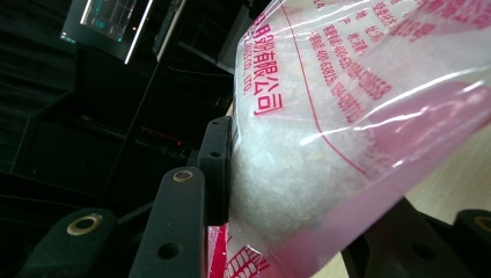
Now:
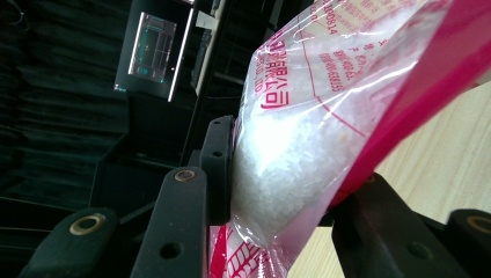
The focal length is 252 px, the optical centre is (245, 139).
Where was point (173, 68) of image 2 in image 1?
[134, 28]
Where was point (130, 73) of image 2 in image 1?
[82, 23]
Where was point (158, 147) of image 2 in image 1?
[106, 112]
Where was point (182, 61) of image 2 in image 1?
[146, 23]
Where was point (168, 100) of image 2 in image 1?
[125, 62]
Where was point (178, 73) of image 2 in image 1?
[140, 35]
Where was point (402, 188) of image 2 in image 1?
hidden
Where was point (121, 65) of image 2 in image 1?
[72, 11]
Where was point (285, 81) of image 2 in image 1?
moved
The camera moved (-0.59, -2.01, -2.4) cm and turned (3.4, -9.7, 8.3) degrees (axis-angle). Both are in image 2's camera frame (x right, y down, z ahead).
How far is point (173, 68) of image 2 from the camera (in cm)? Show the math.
Match in image 1: (134, 28)
Lens distortion: small
Without the rotation = (134, 28) rotated by (-3.4, 9.7, -8.3) degrees = (171, 64)
Disparity in y = 64 − 68 = -4 px, too small to triangulate
Depth by eye ≈ 168.9 cm
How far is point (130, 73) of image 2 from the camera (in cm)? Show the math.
Match in image 1: (82, 23)
Lens distortion: small
Without the rotation = (82, 23) rotated by (-3.4, 9.7, -8.3) degrees = (128, 69)
Disparity in y = 69 − 73 = -4 px, too small to triangulate
Depth by eye ≈ 167.7 cm
